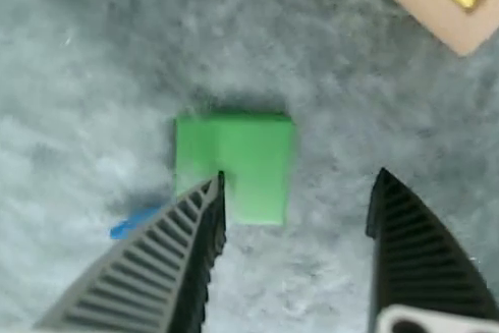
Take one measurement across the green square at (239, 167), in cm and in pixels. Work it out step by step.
Real size: about 3.7 cm
Opposite edges: (175, 166), (289, 169)
Size in pixels = sqrt((289 - 175)^2 + (169 - 166)^2) = 114 px
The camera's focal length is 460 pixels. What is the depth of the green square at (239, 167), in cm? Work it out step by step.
Distance from the camera = focal length * real size / size in pixels = 460 * 3.7 / 114 = 14.9 cm
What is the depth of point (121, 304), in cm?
8.2
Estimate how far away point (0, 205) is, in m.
0.163
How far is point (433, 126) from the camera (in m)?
0.160
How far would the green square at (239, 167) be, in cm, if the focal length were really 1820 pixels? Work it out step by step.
Distance from the camera = focal length * real size / size in pixels = 1820 * 3.7 / 114 = 59.1 cm
